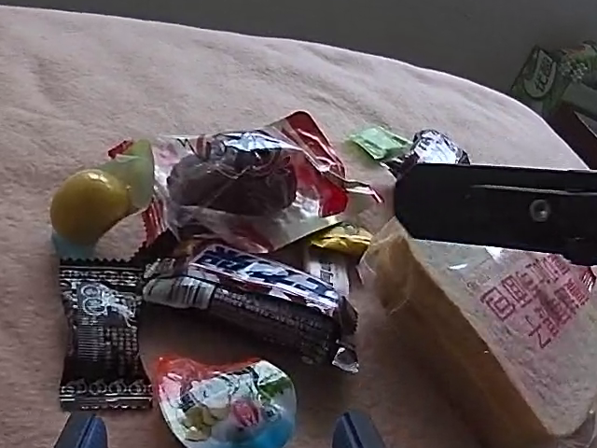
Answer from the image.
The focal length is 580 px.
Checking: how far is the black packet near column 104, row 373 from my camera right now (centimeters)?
16.7 cm
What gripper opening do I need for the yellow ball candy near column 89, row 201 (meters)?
0.029 m
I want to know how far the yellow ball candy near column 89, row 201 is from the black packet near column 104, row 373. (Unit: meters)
0.061 m
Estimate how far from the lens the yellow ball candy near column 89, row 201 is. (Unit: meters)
0.192 m
